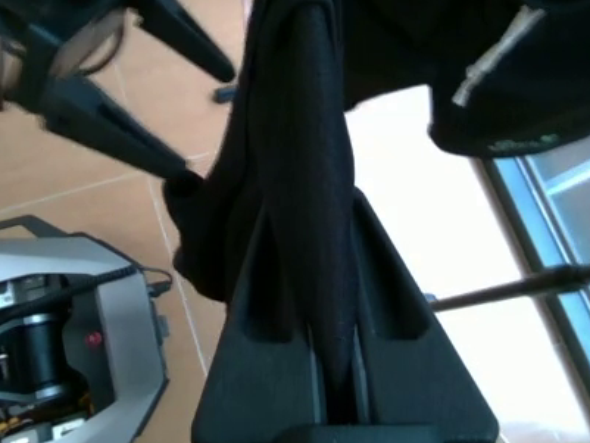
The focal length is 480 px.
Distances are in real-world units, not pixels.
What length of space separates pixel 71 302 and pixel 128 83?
0.654m

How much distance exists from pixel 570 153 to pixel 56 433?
1.465 meters

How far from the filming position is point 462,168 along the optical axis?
135.9cm

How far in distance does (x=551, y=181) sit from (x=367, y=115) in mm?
547

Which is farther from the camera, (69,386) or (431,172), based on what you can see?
(431,172)

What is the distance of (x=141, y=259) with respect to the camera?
47.09 inches

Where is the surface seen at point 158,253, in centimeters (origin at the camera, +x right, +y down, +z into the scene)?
(-35.4, 8.3, 120.6)

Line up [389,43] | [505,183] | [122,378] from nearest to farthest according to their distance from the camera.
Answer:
[389,43], [122,378], [505,183]

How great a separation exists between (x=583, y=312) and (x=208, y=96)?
3.864 feet

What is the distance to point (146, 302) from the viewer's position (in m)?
0.977

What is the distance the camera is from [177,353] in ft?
3.835

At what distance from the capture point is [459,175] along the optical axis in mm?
1343

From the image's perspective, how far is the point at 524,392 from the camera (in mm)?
1232

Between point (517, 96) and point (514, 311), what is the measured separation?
2.799ft

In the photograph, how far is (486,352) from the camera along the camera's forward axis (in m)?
1.243

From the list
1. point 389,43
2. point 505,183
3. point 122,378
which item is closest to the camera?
point 389,43

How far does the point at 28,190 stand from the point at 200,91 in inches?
20.92

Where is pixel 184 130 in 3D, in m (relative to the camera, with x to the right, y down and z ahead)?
(-0.311, -0.254, 1.309)

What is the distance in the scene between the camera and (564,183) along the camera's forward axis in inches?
53.68

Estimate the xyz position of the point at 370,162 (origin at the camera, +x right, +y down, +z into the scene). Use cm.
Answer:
(20.3, -16.3, 132.7)

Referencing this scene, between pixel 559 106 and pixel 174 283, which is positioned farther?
pixel 174 283

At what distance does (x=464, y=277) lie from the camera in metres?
1.278

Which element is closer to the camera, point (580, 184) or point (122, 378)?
point (122, 378)
